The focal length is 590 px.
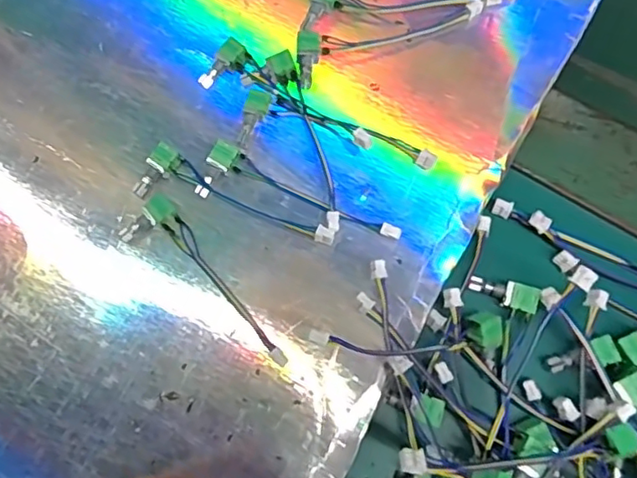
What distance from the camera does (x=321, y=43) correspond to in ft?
0.939

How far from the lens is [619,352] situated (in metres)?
0.263

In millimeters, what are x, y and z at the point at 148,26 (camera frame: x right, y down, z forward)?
(-90, -112, 293)

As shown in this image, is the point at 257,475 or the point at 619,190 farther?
the point at 619,190

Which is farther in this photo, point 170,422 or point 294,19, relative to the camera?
point 294,19

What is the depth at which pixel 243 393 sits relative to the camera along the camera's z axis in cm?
25.1

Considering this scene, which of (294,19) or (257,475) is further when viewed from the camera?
(294,19)

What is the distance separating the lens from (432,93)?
285mm

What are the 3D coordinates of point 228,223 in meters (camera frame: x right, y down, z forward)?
(-0.042, -0.008, 0.268)

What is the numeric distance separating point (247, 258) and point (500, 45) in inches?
6.28

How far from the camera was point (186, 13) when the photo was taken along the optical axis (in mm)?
295

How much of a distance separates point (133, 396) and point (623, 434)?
0.191 m

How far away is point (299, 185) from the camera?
0.273 m

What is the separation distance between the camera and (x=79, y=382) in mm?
252

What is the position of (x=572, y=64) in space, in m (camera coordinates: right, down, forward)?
(0.130, -0.092, 0.314)

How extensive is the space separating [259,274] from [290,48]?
0.365ft

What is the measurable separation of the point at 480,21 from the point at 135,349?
225 millimetres

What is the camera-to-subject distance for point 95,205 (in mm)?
272

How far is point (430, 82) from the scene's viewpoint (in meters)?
0.286

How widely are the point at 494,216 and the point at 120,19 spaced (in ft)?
0.695

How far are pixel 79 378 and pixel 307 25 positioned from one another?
19.8cm
